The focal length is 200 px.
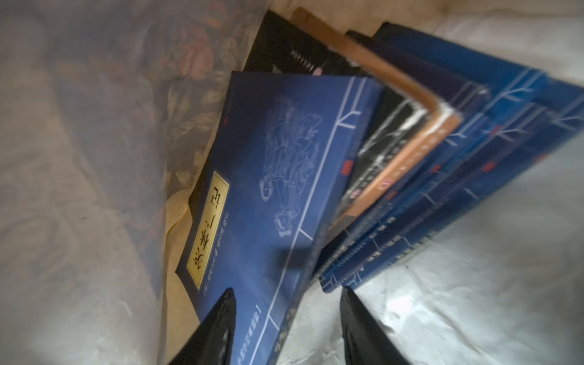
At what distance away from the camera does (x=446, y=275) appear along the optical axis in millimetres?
133

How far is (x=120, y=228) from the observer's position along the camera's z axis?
10.4cm

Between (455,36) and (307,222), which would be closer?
(307,222)

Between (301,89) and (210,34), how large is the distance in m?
0.08

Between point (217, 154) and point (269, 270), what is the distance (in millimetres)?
99

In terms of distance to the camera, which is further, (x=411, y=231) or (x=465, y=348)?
(x=411, y=231)

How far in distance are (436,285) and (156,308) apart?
185 mm

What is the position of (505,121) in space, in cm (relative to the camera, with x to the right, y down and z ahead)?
(12.3, -3.2, 11.6)

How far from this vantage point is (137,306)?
11.9 centimetres

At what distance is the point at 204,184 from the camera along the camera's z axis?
18.5 centimetres

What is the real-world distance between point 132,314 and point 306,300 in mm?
143

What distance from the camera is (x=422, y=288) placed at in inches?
5.49

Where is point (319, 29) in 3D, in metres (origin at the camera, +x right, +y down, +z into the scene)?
(0.020, -0.090, 0.130)

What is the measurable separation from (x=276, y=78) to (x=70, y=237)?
4.95 inches

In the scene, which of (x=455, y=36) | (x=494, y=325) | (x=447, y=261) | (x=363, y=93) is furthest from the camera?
(x=455, y=36)

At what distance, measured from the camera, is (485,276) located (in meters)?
0.12

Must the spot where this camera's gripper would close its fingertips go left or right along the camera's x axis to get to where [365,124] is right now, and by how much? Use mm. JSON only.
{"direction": "right", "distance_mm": 34}

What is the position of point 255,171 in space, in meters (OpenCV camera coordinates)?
(-0.021, -0.006, 0.135)

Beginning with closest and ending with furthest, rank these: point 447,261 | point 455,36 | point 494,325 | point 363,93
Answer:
point 363,93
point 494,325
point 447,261
point 455,36

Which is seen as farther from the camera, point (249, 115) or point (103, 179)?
point (249, 115)

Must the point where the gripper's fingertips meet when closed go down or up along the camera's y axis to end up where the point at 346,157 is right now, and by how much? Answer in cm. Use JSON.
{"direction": "up", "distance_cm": 6.1}

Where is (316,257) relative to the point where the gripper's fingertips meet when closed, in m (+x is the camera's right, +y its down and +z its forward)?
(0.014, -0.014, 0.009)

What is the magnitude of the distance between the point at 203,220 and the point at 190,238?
0.03 metres

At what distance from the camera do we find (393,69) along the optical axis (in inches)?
3.88

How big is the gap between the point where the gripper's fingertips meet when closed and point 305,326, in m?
0.12

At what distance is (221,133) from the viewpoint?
16.9 cm

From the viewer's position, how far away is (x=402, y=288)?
149mm
